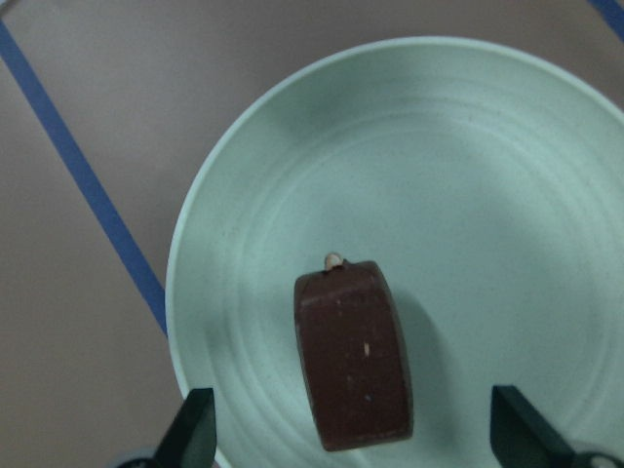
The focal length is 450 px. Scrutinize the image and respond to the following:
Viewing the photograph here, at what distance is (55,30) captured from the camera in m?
0.23

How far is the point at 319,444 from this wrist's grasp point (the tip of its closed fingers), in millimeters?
34

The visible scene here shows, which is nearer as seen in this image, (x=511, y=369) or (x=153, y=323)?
(x=511, y=369)

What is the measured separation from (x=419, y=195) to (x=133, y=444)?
6.44 inches

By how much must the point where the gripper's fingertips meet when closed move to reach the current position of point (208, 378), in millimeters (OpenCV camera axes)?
(-54, -1, 17)

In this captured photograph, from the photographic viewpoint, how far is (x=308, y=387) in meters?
0.15

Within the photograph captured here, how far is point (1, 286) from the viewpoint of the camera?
8.25 inches

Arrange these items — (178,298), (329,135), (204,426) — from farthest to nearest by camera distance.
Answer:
(329,135) > (178,298) > (204,426)

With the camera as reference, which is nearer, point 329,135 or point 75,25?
point 329,135

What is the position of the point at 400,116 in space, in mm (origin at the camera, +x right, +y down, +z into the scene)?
(37, -51, 196)

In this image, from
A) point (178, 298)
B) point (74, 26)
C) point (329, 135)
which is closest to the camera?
point (178, 298)

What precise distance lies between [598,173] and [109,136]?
0.21 meters

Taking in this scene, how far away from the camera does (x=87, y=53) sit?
0.730 feet

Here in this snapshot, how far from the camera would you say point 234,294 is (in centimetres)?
19.1

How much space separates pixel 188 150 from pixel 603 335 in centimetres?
19.2

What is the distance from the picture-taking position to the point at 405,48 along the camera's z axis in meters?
0.18

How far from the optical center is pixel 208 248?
18.7cm

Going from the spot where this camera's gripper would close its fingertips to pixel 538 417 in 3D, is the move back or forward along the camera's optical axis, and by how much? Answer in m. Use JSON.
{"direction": "back", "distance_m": 0.038}

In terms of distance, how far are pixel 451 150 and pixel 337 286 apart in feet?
0.28

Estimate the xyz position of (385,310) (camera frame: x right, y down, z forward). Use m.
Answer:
(0.023, 0.025, 0.148)

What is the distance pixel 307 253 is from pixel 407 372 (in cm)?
6.7

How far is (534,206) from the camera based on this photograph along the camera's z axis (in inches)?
7.37

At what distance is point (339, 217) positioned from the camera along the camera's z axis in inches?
7.70

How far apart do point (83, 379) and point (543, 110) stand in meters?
0.23

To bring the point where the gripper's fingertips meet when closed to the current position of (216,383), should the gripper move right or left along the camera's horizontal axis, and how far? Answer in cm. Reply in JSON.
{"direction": "left", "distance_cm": 5.1}

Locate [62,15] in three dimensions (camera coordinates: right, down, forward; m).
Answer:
(-0.128, -0.110, 0.227)

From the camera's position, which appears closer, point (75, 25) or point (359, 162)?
point (359, 162)
